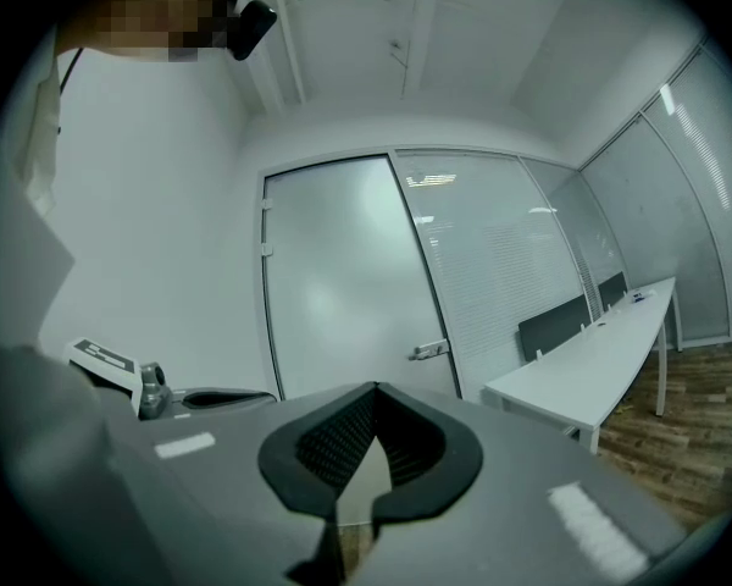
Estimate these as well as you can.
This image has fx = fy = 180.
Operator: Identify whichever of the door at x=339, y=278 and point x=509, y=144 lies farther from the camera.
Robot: point x=509, y=144
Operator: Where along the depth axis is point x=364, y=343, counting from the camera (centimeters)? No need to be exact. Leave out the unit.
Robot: 85
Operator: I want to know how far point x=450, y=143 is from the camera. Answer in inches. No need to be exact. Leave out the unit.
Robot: 44
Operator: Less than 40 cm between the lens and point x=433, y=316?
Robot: Nope
